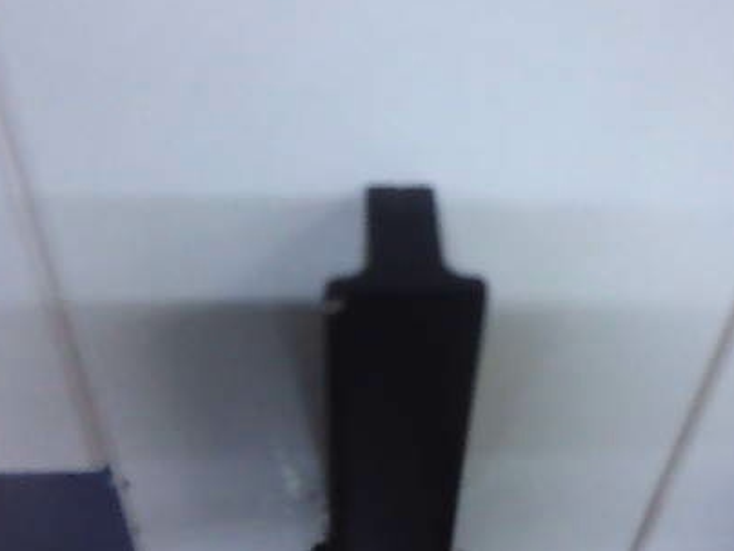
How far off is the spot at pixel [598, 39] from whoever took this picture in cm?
around 7.2 cm
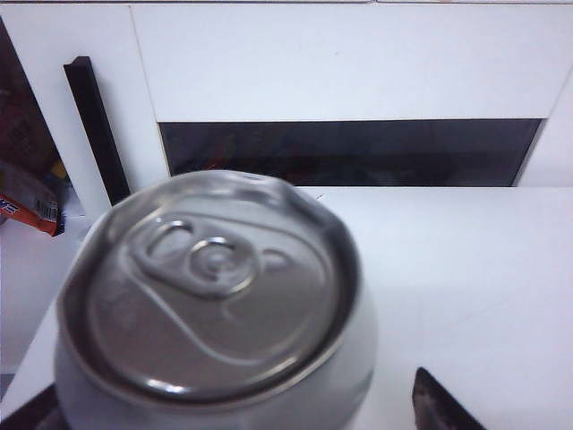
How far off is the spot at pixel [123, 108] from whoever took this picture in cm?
around 25.6 cm
